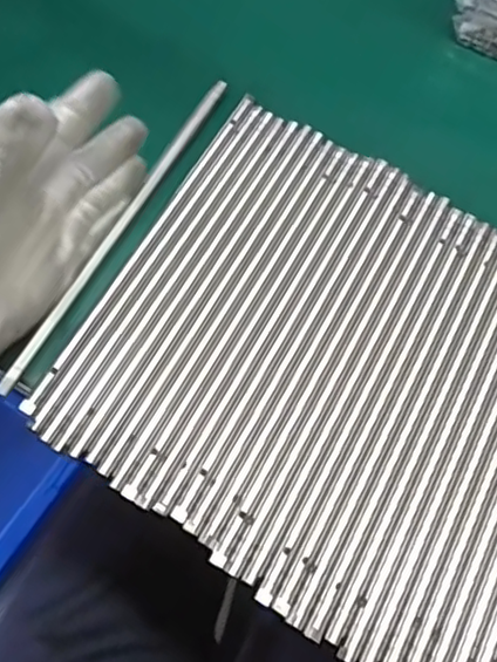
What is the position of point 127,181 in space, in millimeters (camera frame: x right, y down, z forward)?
(-66, -82, 377)

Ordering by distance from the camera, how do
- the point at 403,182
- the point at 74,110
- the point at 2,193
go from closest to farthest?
the point at 2,193
the point at 74,110
the point at 403,182

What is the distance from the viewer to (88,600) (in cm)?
49.0

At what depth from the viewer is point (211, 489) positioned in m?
0.33

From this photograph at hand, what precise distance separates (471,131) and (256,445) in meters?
0.32

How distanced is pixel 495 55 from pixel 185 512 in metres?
0.33

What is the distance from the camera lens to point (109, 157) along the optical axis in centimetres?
36.4

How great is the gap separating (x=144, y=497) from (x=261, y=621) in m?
0.21

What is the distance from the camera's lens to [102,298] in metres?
0.37

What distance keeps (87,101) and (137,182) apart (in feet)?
0.20

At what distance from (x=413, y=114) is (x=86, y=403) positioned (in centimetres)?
34.0

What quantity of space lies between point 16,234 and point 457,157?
35.0 cm

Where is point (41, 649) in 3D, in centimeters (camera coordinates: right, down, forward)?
(-13.5, 20.5, 47.6)

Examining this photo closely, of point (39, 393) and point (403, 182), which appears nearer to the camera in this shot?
point (39, 393)

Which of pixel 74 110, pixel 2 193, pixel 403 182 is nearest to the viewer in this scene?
pixel 2 193

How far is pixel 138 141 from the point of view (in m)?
0.37

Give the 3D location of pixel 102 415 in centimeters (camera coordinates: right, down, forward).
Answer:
(-7.1, 4.0, 34.7)

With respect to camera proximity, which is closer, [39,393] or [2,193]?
[2,193]

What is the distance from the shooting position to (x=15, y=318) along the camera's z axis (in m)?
0.34

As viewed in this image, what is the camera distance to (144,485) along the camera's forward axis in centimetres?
33.4

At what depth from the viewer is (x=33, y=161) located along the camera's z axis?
29.4 centimetres

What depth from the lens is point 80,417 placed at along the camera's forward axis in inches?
13.65

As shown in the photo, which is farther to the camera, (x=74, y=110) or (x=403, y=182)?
(x=403, y=182)
